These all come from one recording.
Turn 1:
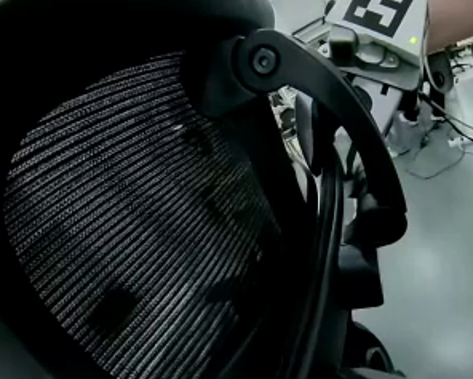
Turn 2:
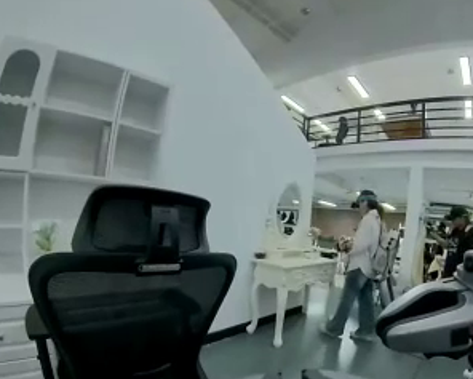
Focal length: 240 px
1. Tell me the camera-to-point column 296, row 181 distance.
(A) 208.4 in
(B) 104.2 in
B
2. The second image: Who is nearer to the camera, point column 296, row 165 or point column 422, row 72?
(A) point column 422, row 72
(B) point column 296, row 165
B
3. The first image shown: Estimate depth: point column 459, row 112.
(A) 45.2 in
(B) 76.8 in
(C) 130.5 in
B
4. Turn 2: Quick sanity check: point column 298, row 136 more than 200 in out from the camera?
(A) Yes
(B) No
B
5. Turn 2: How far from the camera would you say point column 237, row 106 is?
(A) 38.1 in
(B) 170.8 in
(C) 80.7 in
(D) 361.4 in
C
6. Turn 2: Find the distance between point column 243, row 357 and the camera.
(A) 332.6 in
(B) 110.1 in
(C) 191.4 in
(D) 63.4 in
D
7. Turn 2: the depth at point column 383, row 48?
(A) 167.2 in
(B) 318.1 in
A
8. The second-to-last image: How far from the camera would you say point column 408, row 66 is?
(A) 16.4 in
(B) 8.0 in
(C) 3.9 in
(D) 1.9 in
B
